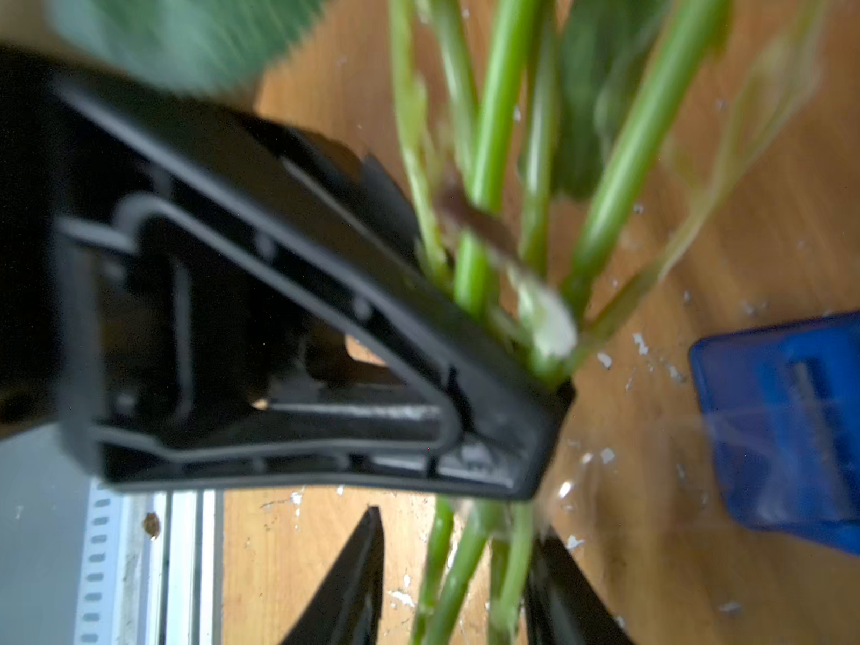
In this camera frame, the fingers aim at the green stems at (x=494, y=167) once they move up.
